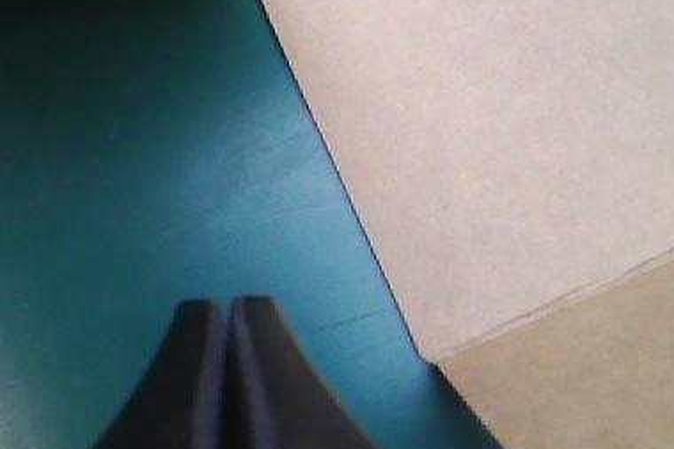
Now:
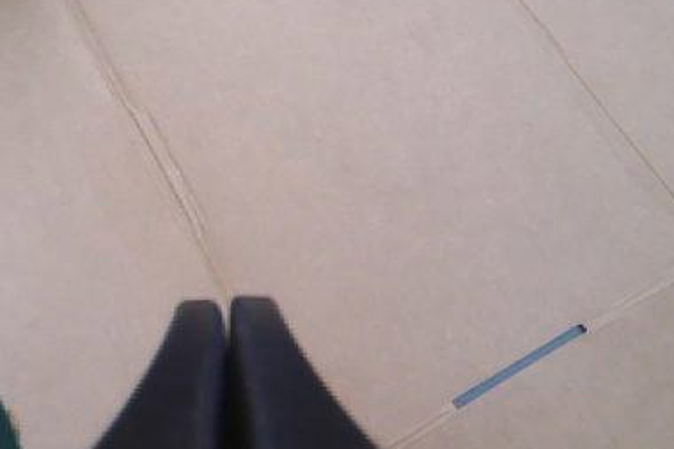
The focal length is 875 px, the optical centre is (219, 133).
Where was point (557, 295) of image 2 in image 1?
out of view
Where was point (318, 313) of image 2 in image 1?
out of view
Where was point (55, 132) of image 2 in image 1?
out of view
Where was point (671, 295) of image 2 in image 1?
out of view
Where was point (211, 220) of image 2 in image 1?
out of view
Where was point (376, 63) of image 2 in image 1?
out of view
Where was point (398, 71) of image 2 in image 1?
out of view
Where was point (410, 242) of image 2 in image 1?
out of view
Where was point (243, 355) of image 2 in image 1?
on the gripper
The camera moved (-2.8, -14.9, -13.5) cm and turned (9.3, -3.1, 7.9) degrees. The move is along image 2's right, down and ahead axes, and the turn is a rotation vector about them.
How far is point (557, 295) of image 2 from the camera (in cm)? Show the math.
In image 1: out of view, so can't triangulate
Estimated depth ~ 35.5 cm
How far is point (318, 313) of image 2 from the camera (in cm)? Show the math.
In image 1: out of view, so can't triangulate
Estimated depth ~ 36.6 cm
